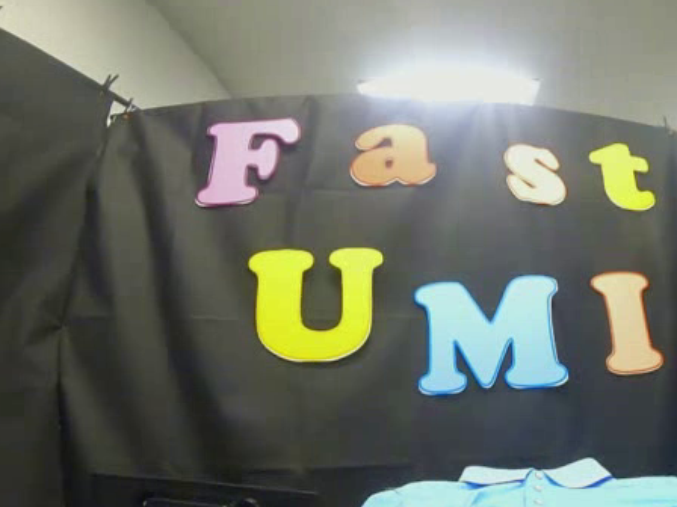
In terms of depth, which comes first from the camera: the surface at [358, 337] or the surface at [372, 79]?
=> the surface at [358, 337]
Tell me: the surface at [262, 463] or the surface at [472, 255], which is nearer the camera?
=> The surface at [262, 463].
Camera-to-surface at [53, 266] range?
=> 1.108 m, roughly.
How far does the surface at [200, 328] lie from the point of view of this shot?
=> It's about 1.141 m away.
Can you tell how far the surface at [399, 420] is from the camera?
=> Looks like 1.036 m.
